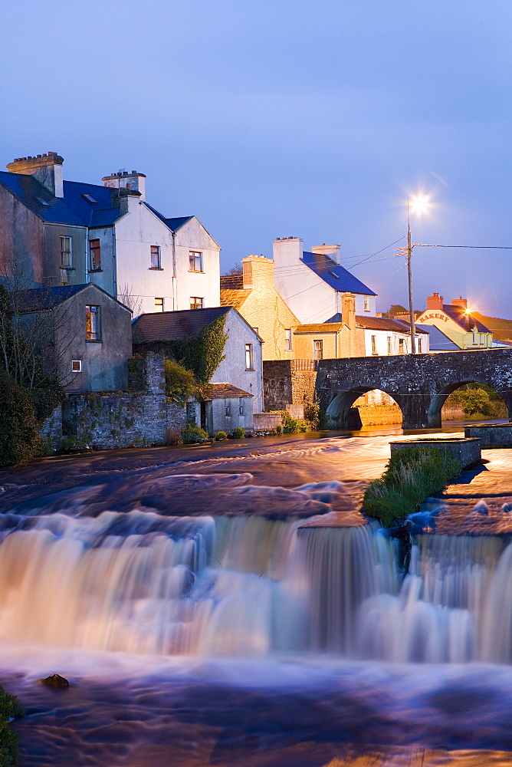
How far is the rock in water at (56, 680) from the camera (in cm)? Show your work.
Edge pixels: (41, 681), (68, 681)
Physical size: about 38.9 cm
Size in pixels = 68 - 41 = 27 px
Focal length: about 920 px
Depth = focal length * physical size / size in pixels = 920 * 38.9 / 27 = 1325.5 cm
